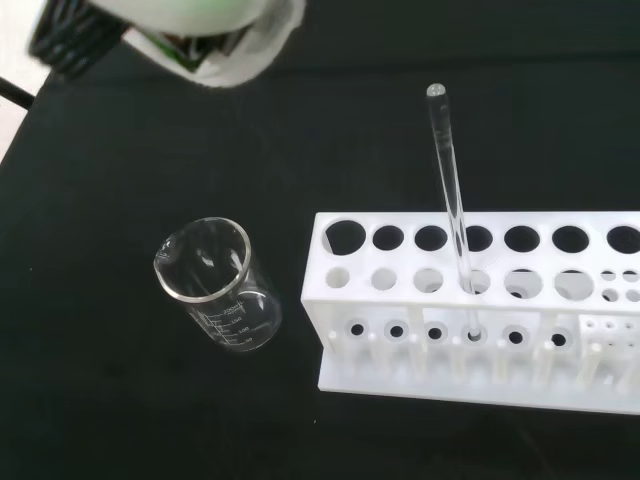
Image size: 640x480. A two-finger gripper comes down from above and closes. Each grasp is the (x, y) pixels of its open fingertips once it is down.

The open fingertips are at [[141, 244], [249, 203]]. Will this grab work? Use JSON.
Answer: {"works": false, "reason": "misses"}

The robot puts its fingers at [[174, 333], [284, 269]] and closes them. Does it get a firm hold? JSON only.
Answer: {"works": true}

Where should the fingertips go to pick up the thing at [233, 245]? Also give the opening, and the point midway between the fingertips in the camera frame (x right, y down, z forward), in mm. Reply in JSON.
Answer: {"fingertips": [[164, 313], [268, 244]], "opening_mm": 89, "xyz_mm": [-77, 27, 444]}

